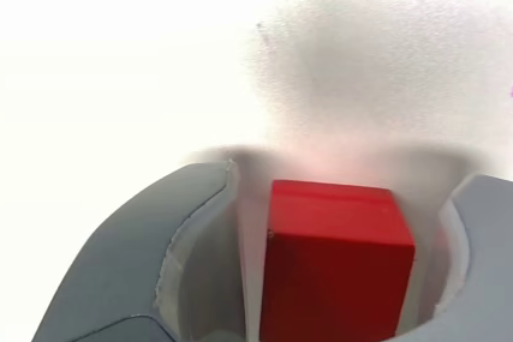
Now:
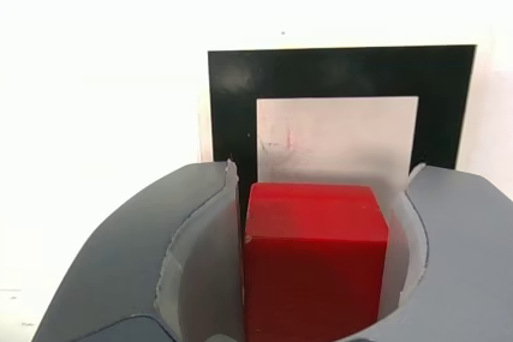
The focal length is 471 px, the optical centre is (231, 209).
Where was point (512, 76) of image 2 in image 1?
out of view
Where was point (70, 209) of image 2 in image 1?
out of view
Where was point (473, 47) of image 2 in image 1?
out of view
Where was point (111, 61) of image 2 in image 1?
out of view
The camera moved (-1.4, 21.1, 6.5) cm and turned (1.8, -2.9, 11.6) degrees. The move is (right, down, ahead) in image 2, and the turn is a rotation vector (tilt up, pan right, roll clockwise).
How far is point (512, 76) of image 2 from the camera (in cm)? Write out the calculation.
Match in image 1: out of view, so can't triangulate
Estimated depth: about 17.1 cm
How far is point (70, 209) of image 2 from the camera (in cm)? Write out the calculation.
Match in image 1: out of view, so can't triangulate
Estimated depth: about 20.9 cm
